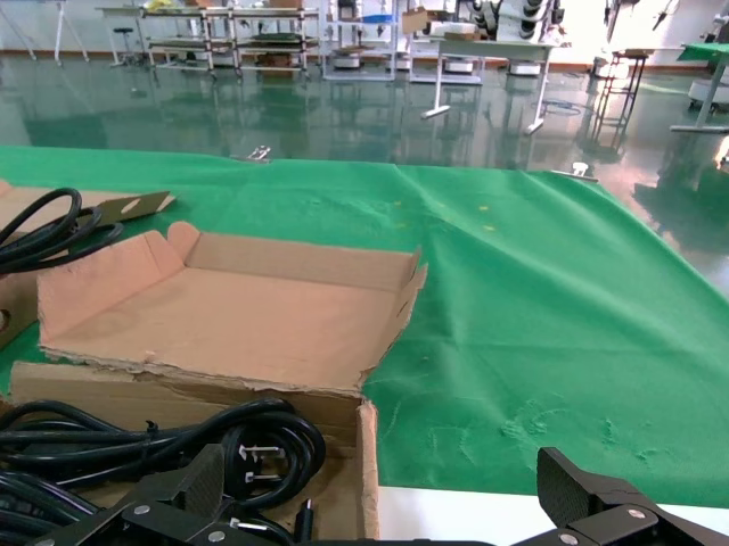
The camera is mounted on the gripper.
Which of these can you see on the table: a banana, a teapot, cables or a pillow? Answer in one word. Cables
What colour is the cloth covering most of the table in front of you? The cloth is green.
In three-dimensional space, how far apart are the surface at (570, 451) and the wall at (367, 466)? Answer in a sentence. A straight line from the surface at (570, 451) to the wall at (367, 466) would be 13.8 centimetres long.
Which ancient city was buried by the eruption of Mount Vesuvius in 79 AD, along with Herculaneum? Pompeii
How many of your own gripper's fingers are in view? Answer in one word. Two
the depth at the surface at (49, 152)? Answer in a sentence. The camera's distance to the surface at (49, 152) comes out to 76.7 centimetres.
